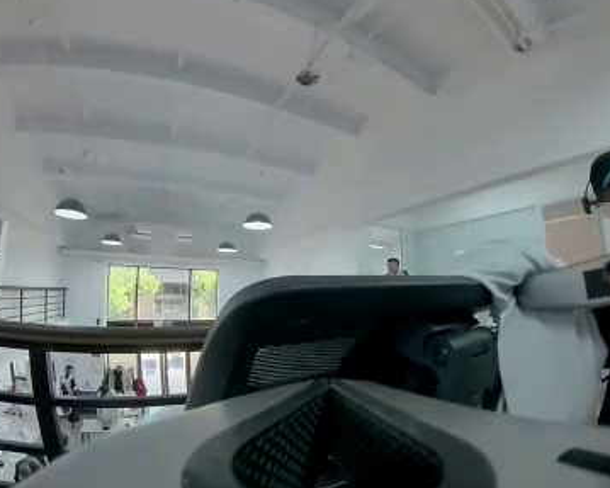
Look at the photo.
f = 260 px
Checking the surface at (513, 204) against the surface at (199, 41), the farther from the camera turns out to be the surface at (513, 204).
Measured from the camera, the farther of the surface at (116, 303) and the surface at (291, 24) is the surface at (116, 303).
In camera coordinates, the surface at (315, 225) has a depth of 5.24 m.
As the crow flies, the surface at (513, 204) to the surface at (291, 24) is 3.87 m.
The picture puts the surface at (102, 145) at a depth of 3.73 m.
